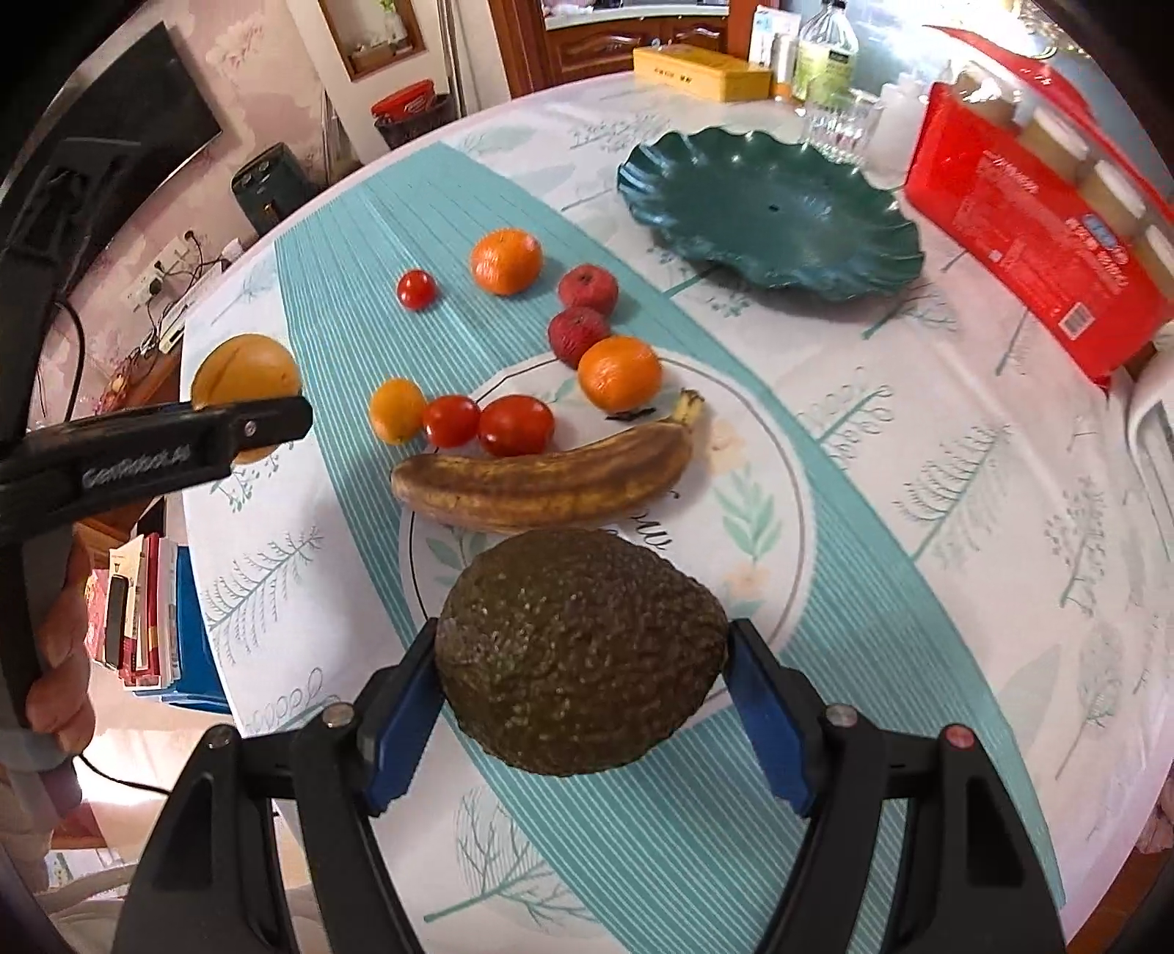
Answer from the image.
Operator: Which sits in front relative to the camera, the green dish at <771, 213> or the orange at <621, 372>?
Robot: The orange
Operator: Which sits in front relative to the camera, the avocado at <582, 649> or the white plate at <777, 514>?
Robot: The avocado
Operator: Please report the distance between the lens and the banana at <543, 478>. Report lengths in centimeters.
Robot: 18.3 centimeters
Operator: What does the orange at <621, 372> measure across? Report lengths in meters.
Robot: 0.040 meters
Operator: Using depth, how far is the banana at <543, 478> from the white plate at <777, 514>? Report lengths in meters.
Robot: 0.111 meters
